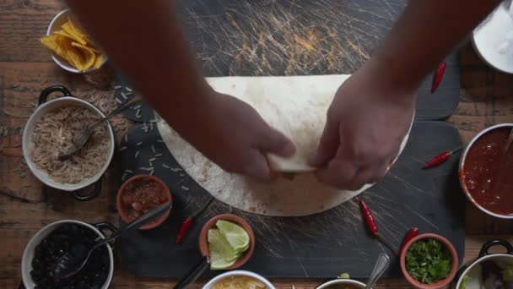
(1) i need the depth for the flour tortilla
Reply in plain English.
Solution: That's 29.5 inches.
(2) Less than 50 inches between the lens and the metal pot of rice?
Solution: yes
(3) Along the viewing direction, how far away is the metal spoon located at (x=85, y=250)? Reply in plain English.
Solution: Maybe 29.4 inches.
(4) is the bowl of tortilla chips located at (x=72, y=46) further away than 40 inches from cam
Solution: no
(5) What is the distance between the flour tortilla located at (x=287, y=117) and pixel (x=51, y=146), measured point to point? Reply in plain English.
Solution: About 11.3 inches.
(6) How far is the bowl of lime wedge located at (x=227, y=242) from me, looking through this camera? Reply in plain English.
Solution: Looks like 29.4 inches.
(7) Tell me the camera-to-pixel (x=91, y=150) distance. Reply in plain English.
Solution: The depth is 30.3 inches.
